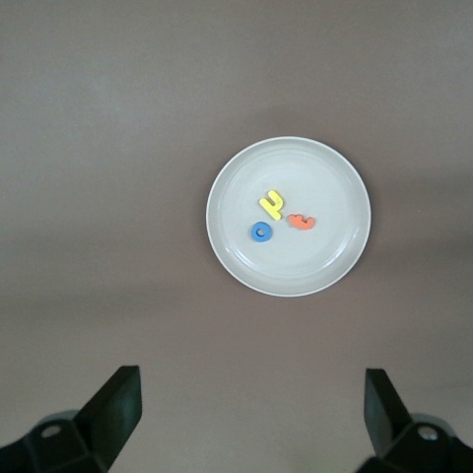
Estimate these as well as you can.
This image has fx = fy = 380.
Prompt: How far must I translate sideways so my jaws align with the beige plate seen at (225, 251)?
A. right: 6 cm
B. left: 6 cm
Response: B

